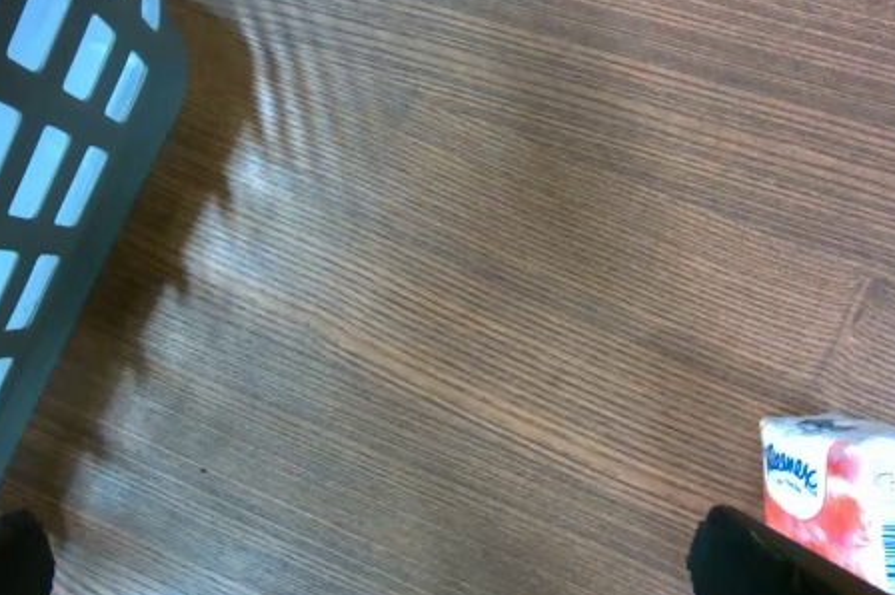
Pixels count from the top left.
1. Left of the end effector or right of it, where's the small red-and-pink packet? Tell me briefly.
The small red-and-pink packet lies to the gripper's right.
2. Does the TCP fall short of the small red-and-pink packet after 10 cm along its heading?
No.
